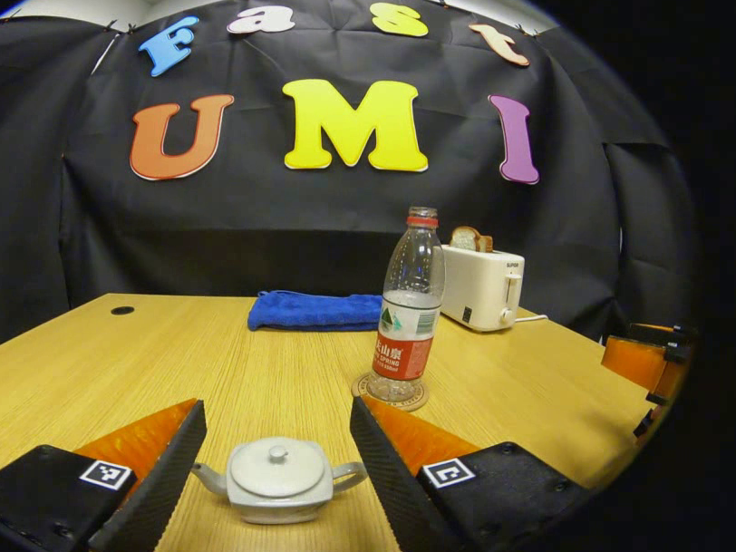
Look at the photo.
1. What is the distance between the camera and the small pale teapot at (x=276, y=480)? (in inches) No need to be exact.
I'd say 4 inches.
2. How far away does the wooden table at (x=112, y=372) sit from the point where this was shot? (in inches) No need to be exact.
I'd say 9 inches.
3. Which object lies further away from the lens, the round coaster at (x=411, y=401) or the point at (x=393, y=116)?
The point at (x=393, y=116), I'd say.
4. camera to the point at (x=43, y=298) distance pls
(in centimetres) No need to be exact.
Close to 39 centimetres.
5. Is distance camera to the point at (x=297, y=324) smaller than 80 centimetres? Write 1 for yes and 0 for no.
1
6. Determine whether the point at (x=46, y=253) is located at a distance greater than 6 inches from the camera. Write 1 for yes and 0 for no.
1
